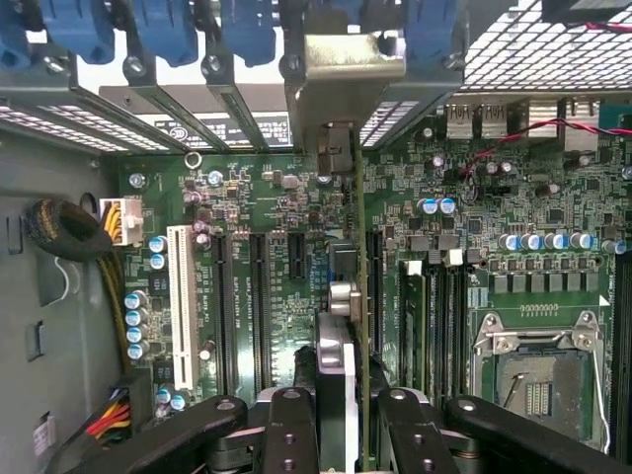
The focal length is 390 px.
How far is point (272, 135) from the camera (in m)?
0.173
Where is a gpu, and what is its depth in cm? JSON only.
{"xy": [341, 347], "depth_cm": 12.2}
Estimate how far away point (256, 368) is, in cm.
21.5
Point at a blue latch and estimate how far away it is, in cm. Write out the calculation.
Pixel: (247, 24)
Edges: (222, 33), (275, 33)
Size in pixels = 275 - 222 = 53 px
Physical size ≈ 1.2 cm
Depth = focal length · physical size / size in pixels = 390 · 1.2 / 53 = 8.8 cm
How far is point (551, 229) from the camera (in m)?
0.216
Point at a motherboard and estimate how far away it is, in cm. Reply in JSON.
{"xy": [267, 227], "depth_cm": 21.1}
